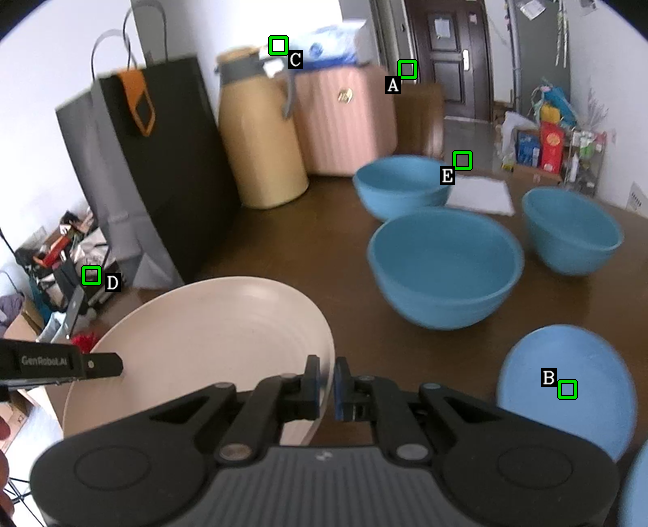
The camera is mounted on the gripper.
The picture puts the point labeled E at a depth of 2613 mm.
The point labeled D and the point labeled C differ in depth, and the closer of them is the point labeled C.
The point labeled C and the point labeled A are 4359 mm apart.
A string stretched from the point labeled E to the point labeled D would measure 3394 mm.
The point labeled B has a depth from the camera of 200 mm.
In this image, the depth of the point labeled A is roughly 3434 mm.
